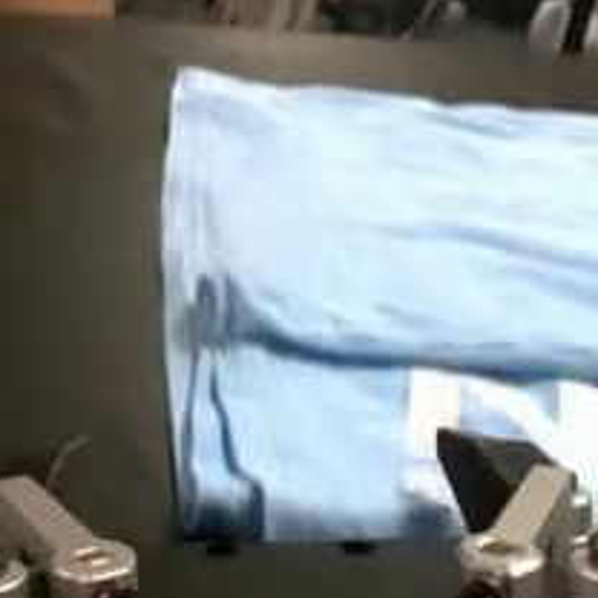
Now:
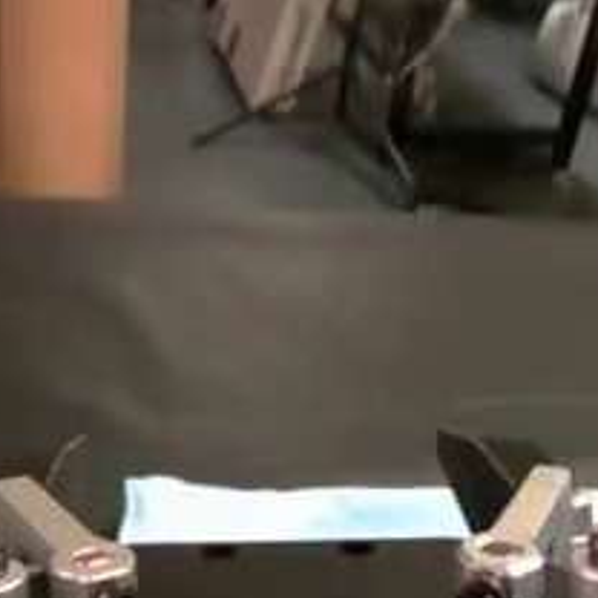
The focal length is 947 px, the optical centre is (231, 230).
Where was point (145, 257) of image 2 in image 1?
[85, 43]
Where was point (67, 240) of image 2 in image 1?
[19, 31]
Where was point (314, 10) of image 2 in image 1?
out of view
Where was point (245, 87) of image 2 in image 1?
hidden
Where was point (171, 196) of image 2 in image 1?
hidden
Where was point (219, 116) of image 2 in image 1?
hidden
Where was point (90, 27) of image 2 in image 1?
out of view
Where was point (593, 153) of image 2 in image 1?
hidden
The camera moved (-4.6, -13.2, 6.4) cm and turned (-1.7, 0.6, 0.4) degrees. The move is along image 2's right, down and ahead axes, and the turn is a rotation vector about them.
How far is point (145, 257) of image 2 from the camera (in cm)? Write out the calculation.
In image 1: (85, 43)
Lens distortion: small
With the camera's turn undone = (85, 43) rotated by (1.7, -0.6, -0.4) degrees = (72, 14)
Parallax in y = 14 - 257 = -243 px
Pixels from centre = 14 - 230 = -216 px
Depth = (focal length × move down - pixels from centre × move ahead) / parallax = (947 × (-13.2) - (-216) × 6.4) / (-243) = (-12500.4 - (-1382.4)) / (-243) = -11118 / (-243) = 45.8 cm
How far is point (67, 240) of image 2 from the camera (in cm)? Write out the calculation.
In image 1: (19, 31)
Lens distortion: small
With the camera's turn undone = (19, 31) rotated by (1.7, -0.6, -0.4) degrees = (6, 2)
Parallax in y = 2 - 240 = -238 px
Pixels from centre = 2 - 230 = -228 px
Depth = (focal length × move down - pixels from centre × move ahead) / parallax = (947 × (-13.2) - (-228) × 6.4) / (-238) = (-12500.4 - (-1459.2)) / (-238) = -11041.2 / (-238) = 46.4 cm
